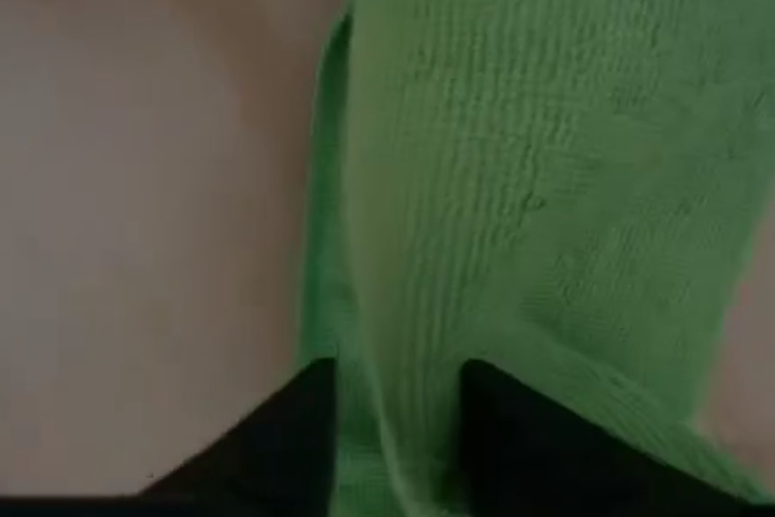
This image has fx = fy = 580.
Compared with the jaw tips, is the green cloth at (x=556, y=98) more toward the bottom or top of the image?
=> The green cloth at (x=556, y=98) is nearer the top of the image than the jaw tips.
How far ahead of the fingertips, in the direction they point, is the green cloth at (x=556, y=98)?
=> 3.0 centimeters from the fingertips.
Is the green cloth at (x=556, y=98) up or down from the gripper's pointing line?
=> You'd move up.
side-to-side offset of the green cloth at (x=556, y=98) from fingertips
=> Close to 3.1 centimeters to the right.
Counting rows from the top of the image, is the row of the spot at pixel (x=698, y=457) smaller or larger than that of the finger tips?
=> The row number is larger for the spot at pixel (x=698, y=457).
